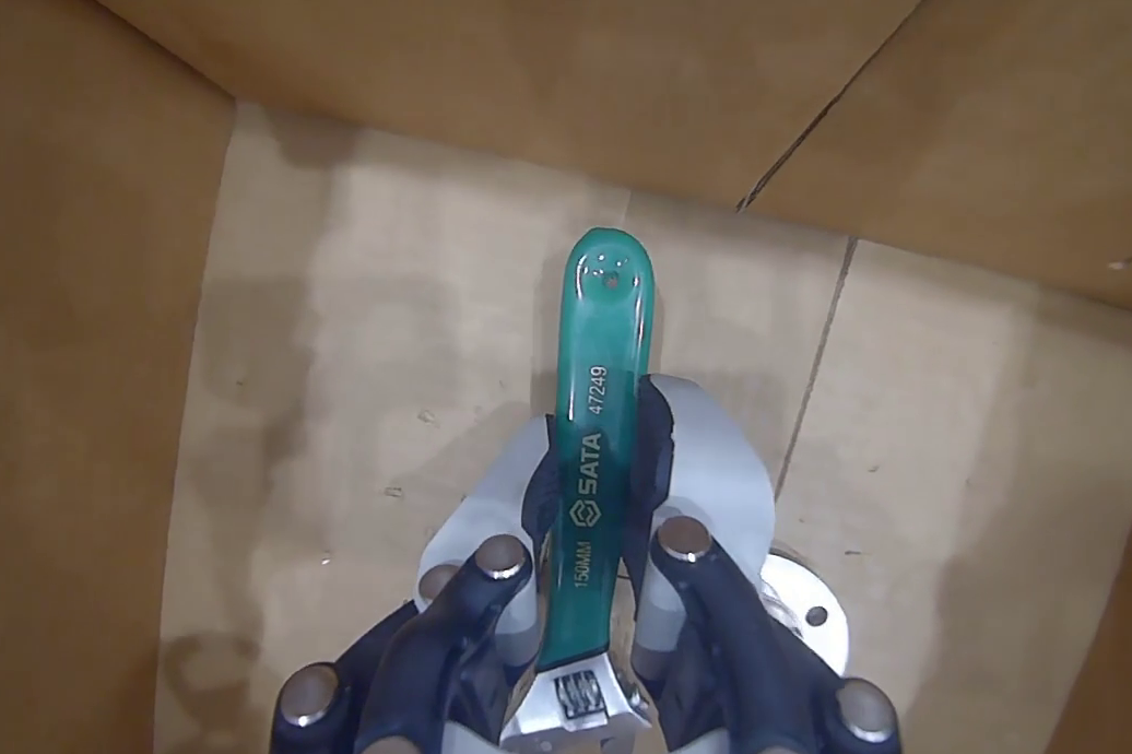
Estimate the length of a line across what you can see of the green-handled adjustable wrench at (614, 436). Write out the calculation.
True size: about 12.2 cm
Opposite edges: (574, 733), (641, 245)
Size in pixels = sqrt((641 - 574)^2 + (733 - 245)^2) = 493 px
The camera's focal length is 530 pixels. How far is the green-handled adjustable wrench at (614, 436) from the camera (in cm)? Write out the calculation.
Distance from the camera = focal length * true size / size in pixels = 530 * 12.2 / 493 = 13.1 cm
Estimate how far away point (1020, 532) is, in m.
0.154
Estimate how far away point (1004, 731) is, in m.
0.162
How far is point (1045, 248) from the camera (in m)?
0.119
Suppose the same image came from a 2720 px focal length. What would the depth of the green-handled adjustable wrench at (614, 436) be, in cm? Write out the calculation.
Distance from the camera = focal length * true size / size in pixels = 2720 * 12.2 / 493 = 67.3 cm
